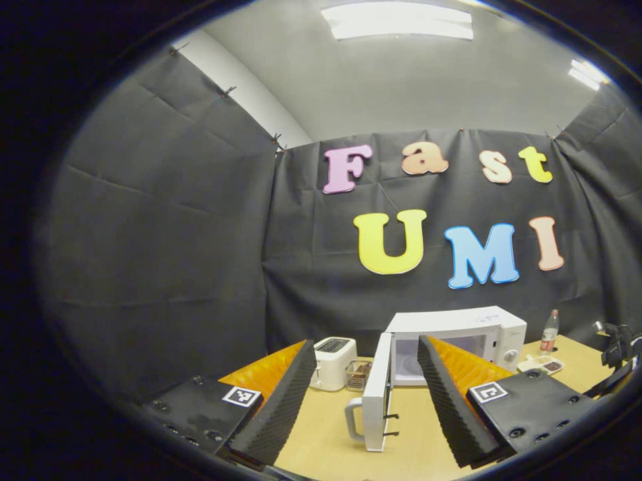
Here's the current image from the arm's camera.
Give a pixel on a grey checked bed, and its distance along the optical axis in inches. I don't see the grey checked bed anywhere in the frame.
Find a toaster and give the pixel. (332, 362)
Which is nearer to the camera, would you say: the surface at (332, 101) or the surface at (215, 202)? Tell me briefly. Looks like the surface at (215, 202).
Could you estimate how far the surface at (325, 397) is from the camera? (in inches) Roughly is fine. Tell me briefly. Approximately 21 in.
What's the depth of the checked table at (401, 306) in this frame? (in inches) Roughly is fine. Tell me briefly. The camera can't see the checked table from here.
